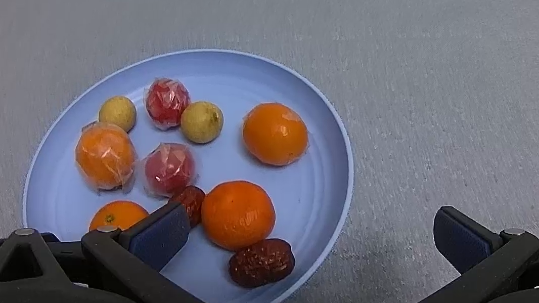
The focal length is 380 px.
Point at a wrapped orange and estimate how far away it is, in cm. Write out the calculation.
Position in the image: (275, 134)
Endpoints: (251, 111), (298, 158)
Apparent span = sqrt((298 - 251)**2 + (158 - 111)**2) = 66 px
True span ~ 3.9 cm
Distance = focal length * true span / apparent span = 380 * 3.9 / 66 = 22.5 cm
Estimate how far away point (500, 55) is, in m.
0.32
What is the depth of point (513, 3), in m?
0.39
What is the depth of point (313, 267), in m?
0.17
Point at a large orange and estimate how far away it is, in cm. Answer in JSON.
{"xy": [238, 215], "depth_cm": 17.9}
